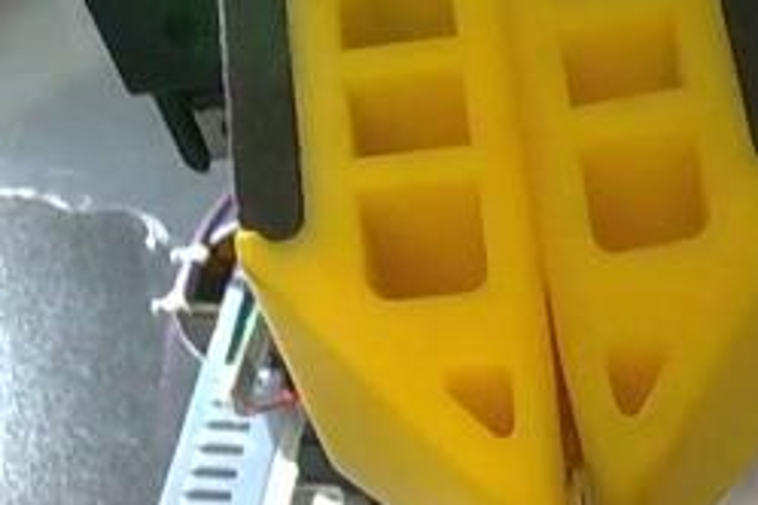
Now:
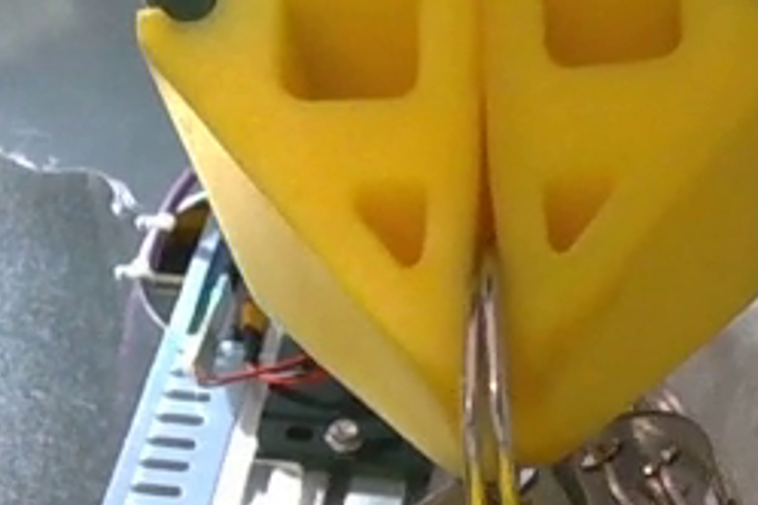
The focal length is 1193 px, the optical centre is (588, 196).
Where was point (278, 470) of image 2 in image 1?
[320, 494]
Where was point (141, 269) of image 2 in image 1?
[177, 302]
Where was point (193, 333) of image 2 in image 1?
[230, 362]
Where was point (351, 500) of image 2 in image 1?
out of view
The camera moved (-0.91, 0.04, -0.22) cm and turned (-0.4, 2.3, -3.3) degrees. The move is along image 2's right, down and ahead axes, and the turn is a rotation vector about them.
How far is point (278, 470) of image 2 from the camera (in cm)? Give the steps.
Same point in image 1: (320, 494)
Lens distortion: small
Without the rotation = (320, 494) rotated by (0.4, -2.3, 3.3) degrees = (253, 471)
Disparity in x = 253 − 278 = -25 px
Pixels from centre = 253 − 588 = -335 px
Depth = (focal length × move right − pixels from centre × move ahead) ÷ disparity = (1193 × (-0.91) − (-335) × (-0.22)) ÷ (-25) = (-1085.63 − 73.7) ÷ (-25) = -1159.33 ÷ (-25) = 46.4 cm
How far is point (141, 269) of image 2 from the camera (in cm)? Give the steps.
Same point in image 1: (177, 302)
Lens distortion: small
Without the rotation = (177, 302) rotated by (0.4, -2.3, 3.3) degrees = (118, 270)
Disparity in x = 118 − 141 = -23 px
Pixels from centre = 118 − 588 = -470 px
Depth = (focal length × move right − pixels from centre × move ahead) ÷ disparity = (1193 × (-0.91) − (-470) × (-0.22)) ÷ (-23) = (-1085.63 − 103.4) ÷ (-23) = -1189.03 ÷ (-23) = 51.7 cm
